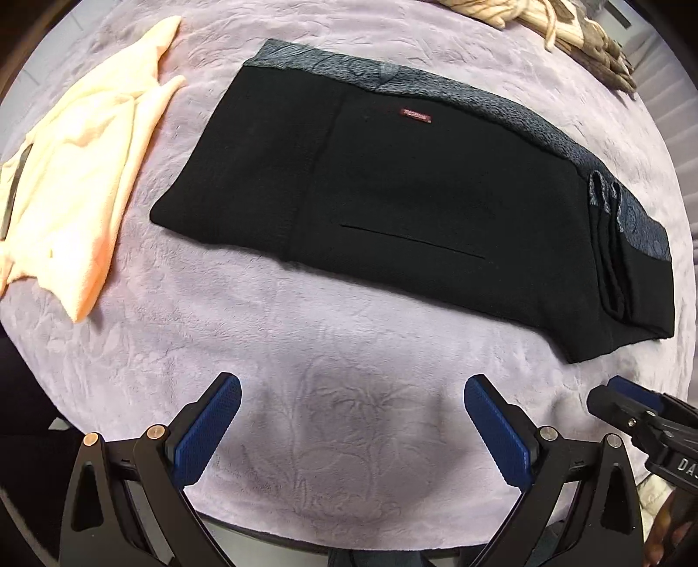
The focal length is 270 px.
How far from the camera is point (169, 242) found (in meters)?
0.162

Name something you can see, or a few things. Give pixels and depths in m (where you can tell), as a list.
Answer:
- peach garment (83, 183)
- lilac blanket (332, 436): 0.152 m
- black pants (393, 210): 0.176 m

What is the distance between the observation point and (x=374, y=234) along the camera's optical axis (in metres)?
0.173

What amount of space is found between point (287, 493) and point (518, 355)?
0.192 meters

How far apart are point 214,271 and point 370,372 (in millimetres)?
119

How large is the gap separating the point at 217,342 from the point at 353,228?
0.114 m

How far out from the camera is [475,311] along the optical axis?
0.172m

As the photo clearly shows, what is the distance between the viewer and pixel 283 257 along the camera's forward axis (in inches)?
6.51

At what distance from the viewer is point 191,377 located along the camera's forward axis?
0.152m

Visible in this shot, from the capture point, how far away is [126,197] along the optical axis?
15.5cm

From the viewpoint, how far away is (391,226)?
175mm

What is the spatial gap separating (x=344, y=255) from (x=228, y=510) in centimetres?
20.9

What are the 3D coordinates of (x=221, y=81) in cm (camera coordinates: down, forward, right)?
(-20.4, 17.4, -12.1)

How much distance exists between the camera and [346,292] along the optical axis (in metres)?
0.165

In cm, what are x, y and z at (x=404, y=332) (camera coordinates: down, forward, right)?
(2.2, 16.5, 3.5)
